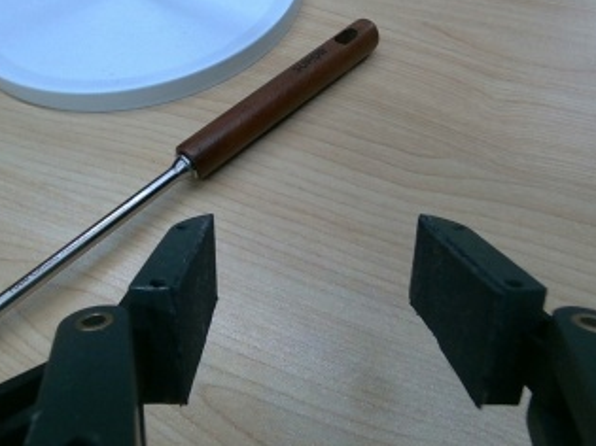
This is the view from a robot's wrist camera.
Seen from the camera, the handle seen at [216, 142] lies at a depth of 18 centimeters.
